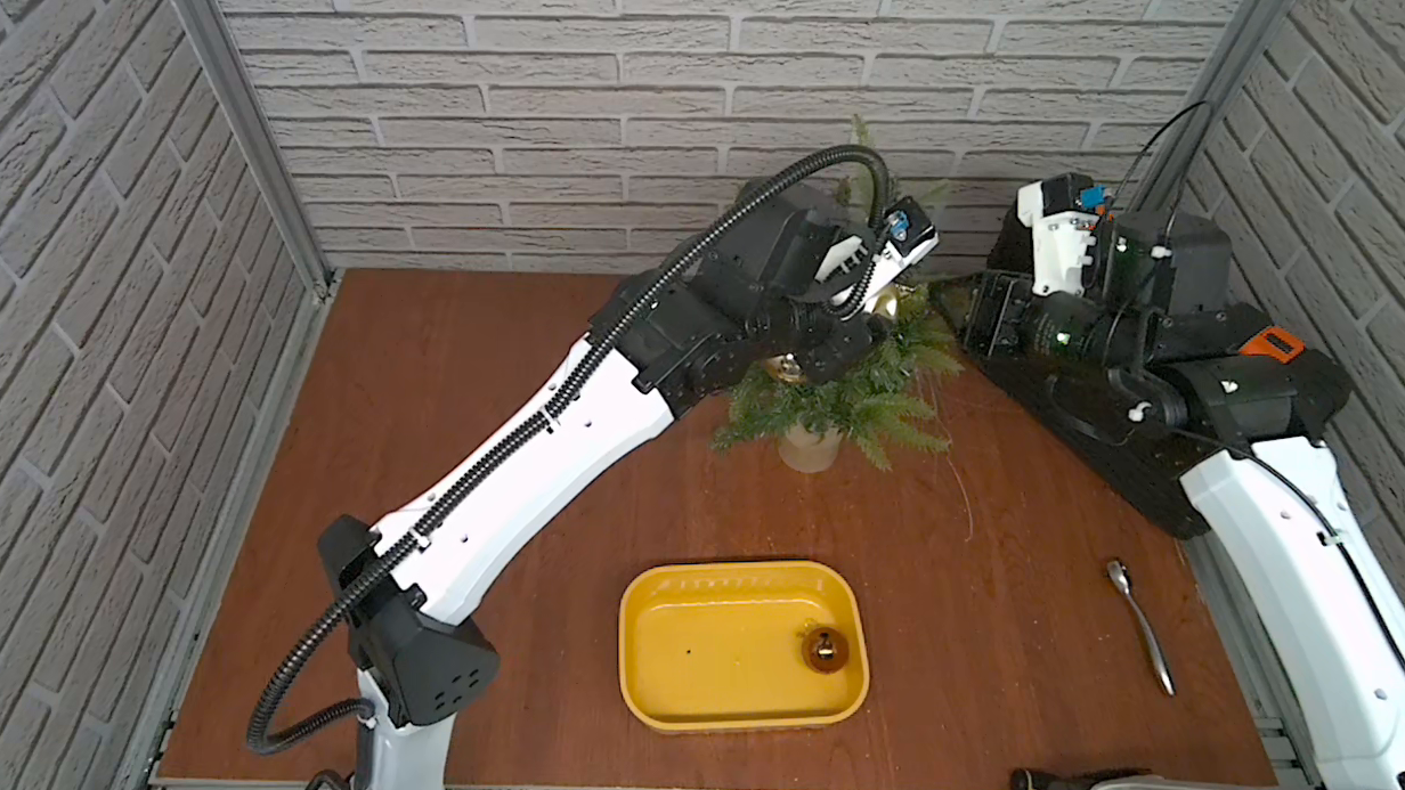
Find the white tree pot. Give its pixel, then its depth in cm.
(802, 454), 100.3 cm
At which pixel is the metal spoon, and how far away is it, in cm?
(1120, 572), 92.2 cm
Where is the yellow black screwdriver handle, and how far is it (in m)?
(1034, 787), 0.780 m
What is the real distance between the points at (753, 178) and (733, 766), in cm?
73.5
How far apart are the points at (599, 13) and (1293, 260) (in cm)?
81.6
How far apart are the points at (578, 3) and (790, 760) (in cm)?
85.0
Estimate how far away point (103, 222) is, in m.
0.796
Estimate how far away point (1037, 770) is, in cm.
81.2
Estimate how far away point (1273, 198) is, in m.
0.932
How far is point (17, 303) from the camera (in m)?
0.690
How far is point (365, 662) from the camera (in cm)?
51.4
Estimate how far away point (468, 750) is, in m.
0.822
